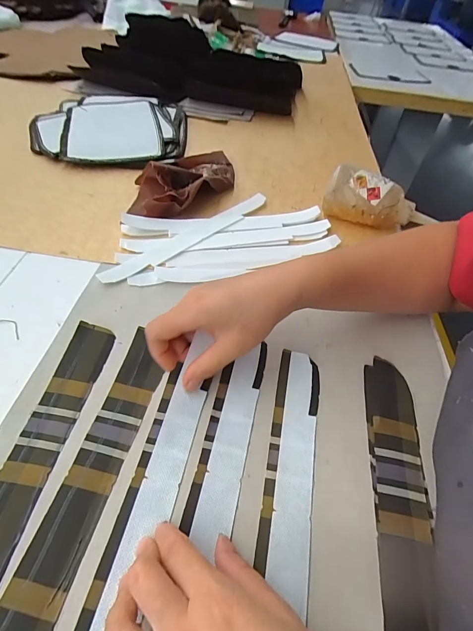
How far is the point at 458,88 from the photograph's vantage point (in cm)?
101.2

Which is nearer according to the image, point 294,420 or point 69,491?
point 69,491

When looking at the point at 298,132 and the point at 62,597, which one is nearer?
the point at 62,597

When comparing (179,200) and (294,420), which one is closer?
(294,420)

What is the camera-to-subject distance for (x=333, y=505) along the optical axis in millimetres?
246

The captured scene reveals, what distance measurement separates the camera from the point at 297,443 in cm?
27.2

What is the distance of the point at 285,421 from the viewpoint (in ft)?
0.929

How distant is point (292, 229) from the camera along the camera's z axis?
0.454 m

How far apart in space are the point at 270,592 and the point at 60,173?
0.548 meters

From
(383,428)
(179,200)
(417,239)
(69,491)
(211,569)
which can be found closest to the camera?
(211,569)

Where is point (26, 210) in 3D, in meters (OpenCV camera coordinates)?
(-0.264, -0.133, 0.436)

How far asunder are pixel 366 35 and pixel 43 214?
1.431 m

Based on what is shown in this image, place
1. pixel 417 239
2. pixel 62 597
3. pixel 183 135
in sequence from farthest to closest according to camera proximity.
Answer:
pixel 183 135 > pixel 417 239 > pixel 62 597

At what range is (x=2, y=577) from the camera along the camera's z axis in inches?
8.08

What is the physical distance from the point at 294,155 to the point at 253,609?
615 millimetres

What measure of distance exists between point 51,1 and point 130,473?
4.584 feet

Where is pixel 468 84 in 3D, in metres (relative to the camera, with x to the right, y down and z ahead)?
(0.683, -0.680, 1.018)

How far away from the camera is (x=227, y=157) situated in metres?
0.567

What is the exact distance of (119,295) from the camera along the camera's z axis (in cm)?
36.1

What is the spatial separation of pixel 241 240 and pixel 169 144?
254 millimetres

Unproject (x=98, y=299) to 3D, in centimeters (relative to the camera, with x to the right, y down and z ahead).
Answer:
(-14.1, -1.6, 35.4)

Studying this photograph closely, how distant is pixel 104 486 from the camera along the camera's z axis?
24.3cm
